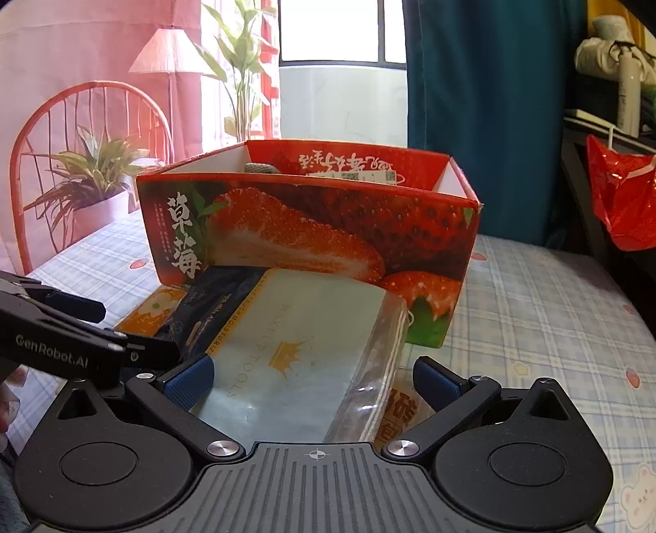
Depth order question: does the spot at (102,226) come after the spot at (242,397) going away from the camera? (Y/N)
Y

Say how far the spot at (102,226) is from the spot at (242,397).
They're about 59.4 centimeters apart.

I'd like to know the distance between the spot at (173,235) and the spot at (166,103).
51.9 centimeters

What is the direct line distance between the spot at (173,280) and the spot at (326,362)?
They're about 24.2 centimeters apart.

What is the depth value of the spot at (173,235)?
Estimated at 27.6 centimeters.

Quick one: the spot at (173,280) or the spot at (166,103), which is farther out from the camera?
The spot at (166,103) is more distant.

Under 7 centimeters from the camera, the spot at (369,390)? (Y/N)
N

